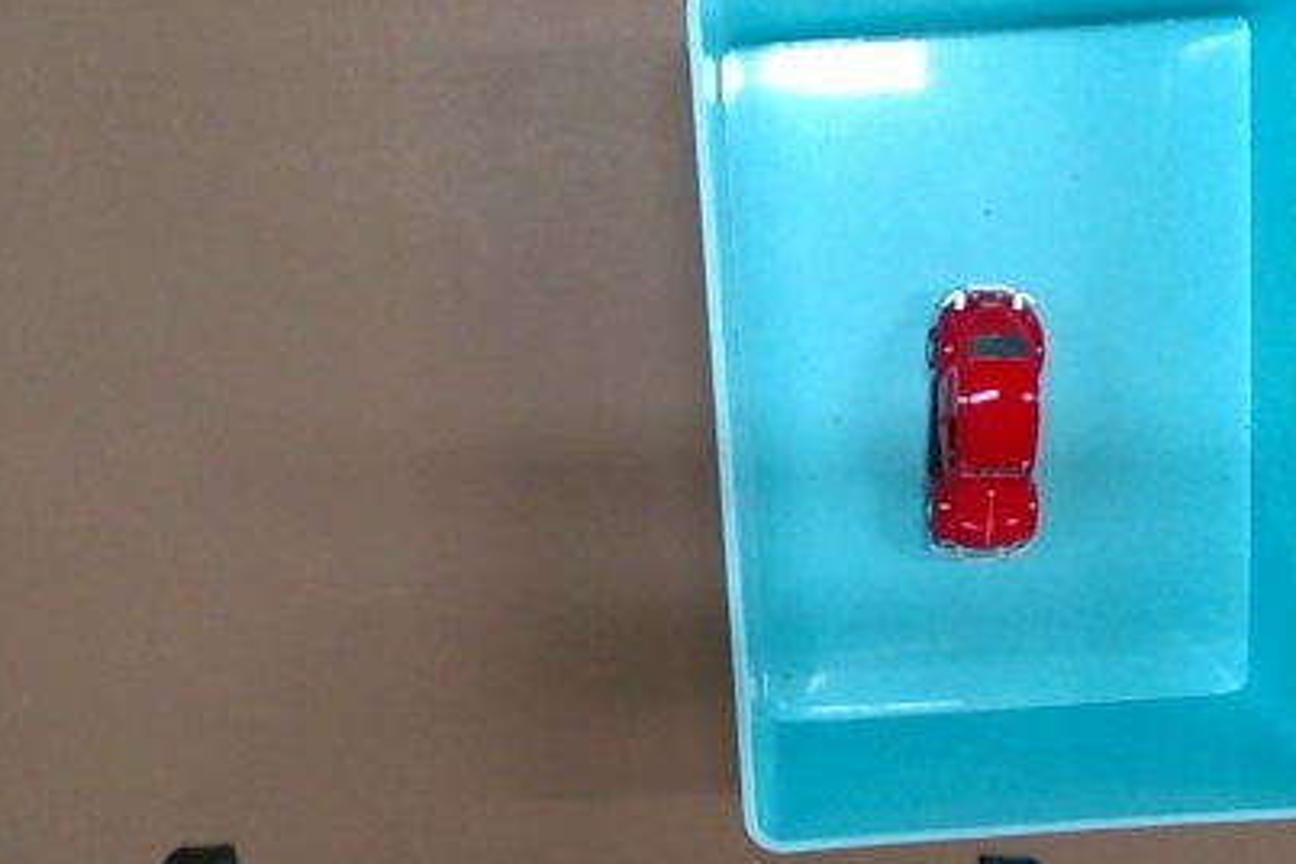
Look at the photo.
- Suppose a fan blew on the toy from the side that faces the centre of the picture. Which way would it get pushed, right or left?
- Right.
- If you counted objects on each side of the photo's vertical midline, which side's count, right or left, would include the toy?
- Right.
